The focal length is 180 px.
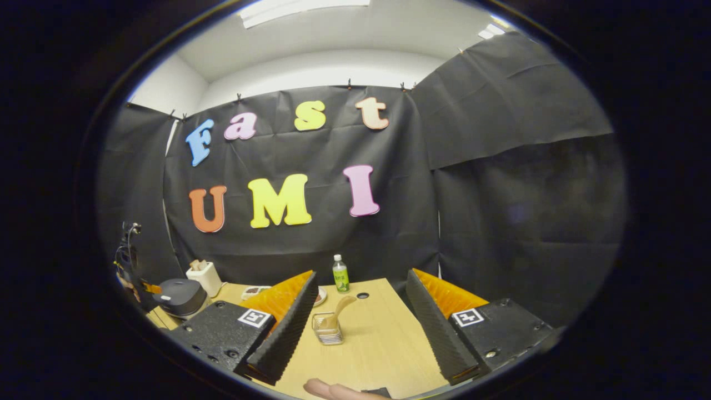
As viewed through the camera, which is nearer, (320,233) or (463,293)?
(463,293)

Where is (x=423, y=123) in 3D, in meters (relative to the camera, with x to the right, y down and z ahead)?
(0.421, -0.569, 0.944)

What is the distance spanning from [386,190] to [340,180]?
0.26m

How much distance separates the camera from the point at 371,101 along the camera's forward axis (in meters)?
0.96

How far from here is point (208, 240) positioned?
772mm

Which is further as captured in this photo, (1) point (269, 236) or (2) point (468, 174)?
(1) point (269, 236)

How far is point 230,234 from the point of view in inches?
32.04

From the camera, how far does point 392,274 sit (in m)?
0.96

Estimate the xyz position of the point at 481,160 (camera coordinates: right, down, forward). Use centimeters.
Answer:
(55.1, -21.8, 61.9)

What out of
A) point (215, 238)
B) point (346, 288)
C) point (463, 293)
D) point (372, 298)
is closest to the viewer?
point (463, 293)

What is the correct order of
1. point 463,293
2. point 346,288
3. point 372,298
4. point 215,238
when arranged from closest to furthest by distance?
point 463,293, point 372,298, point 346,288, point 215,238

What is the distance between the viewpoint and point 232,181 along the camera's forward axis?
2.728 feet

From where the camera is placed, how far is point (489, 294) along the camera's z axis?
58.1cm

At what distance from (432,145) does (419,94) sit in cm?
43.3

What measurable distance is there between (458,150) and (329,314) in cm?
93.5

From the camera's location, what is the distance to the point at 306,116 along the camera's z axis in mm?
914

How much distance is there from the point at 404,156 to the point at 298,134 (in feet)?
2.04

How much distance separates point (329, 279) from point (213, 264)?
66.7 cm

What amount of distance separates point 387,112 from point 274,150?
28.82 inches

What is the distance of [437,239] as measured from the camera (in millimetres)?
953

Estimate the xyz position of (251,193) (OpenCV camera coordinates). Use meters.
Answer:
(-0.568, -0.069, 0.859)

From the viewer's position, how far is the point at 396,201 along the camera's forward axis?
968 millimetres

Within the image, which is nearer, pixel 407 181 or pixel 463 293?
pixel 463 293
